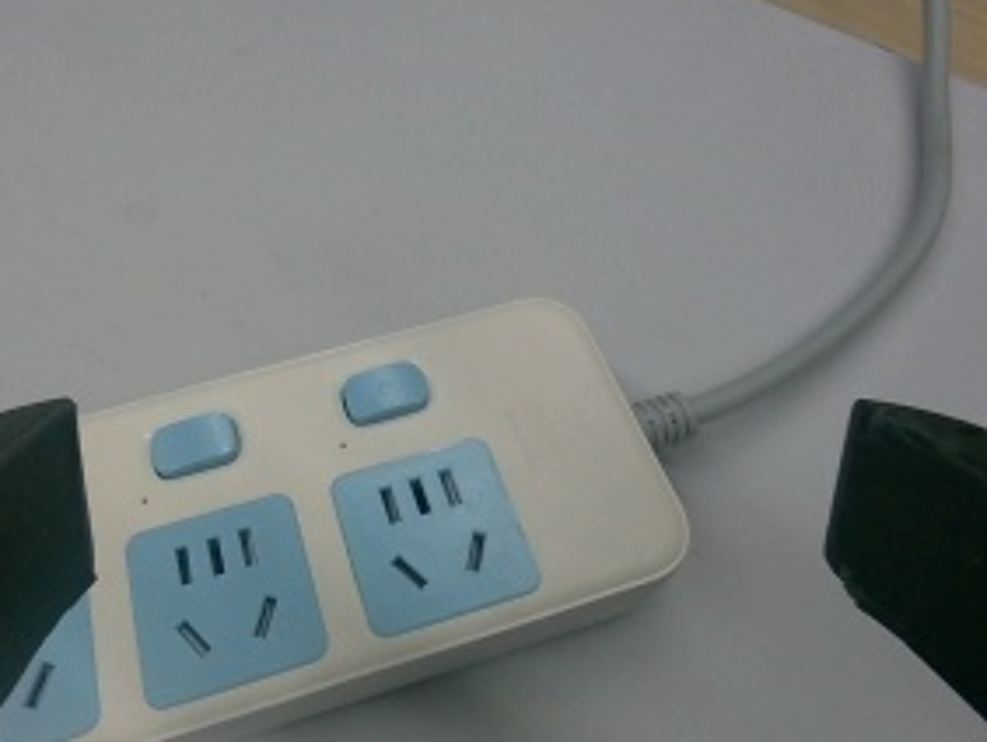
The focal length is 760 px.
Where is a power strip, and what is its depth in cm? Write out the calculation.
Location: (379, 509)
Endpoints: (224, 378), (331, 704)
Apparent size = sqrt((331 - 224)^2 + (704 - 378)^2) = 343 px
Actual size ≈ 7.2 cm
Distance from the camera = focal length * actual size / apparent size = 760 * 7.2 / 343 = 16.0 cm
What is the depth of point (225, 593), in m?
0.145
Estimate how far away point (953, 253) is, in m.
0.219
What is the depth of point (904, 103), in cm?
25.2
